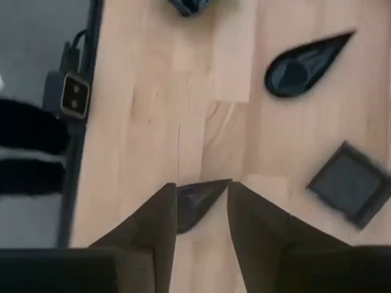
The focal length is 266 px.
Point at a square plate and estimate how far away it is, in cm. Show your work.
Position in the image: (351, 187)
Edge pixels: (334, 209), (371, 161)
Apparent span = sqrt((371 - 334)^2 + (209 - 161)^2) = 61 px
Physical span: about 6.1 cm
Distance = focal length * physical span / apparent span = 266 * 6.1 / 61 = 26.6 cm
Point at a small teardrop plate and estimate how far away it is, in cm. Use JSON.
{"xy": [197, 202], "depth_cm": 27.4}
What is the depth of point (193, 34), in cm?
31.5
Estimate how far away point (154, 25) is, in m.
0.326
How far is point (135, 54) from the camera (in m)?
0.327
